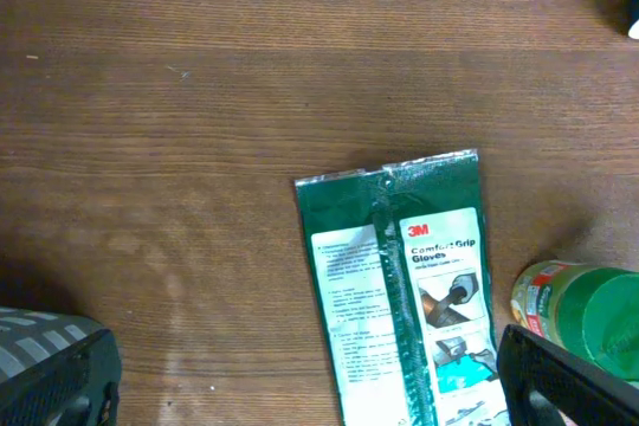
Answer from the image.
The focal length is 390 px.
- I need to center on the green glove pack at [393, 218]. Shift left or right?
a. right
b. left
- a
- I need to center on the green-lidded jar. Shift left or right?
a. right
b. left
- a
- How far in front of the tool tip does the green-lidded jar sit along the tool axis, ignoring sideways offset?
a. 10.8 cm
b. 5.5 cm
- a
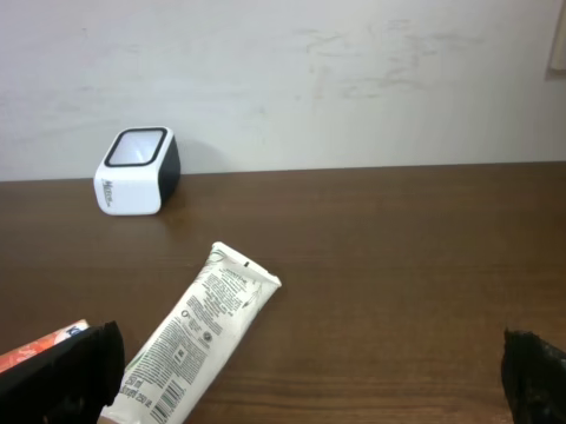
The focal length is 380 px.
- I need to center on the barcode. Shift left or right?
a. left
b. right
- a
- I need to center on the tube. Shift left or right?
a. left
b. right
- a
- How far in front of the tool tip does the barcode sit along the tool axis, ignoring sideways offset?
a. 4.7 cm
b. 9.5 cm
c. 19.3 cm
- b
